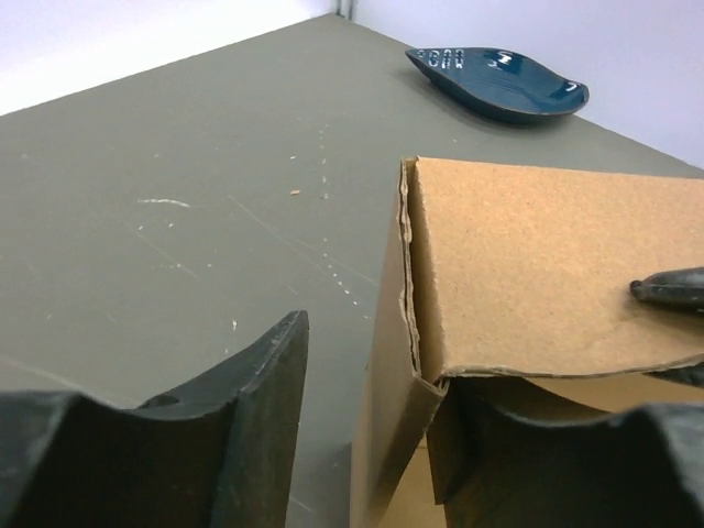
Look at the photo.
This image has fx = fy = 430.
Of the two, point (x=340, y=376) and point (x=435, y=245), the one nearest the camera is point (x=435, y=245).
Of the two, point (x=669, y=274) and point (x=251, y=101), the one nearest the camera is point (x=669, y=274).
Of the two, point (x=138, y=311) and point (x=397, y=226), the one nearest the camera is point (x=397, y=226).
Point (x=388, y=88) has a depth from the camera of 0.512 m.
